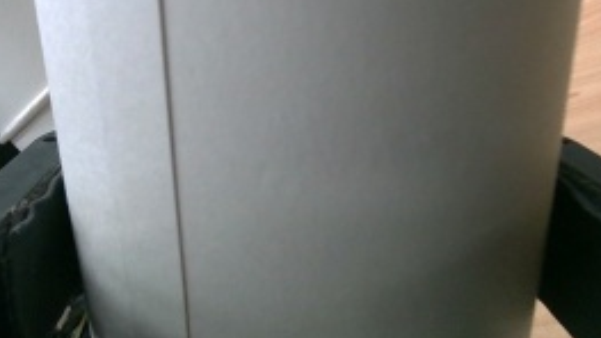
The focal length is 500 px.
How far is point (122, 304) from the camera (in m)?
0.07
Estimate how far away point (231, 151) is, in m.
0.06
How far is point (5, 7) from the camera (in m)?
0.19
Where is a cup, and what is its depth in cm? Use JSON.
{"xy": [321, 117], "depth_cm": 5.3}
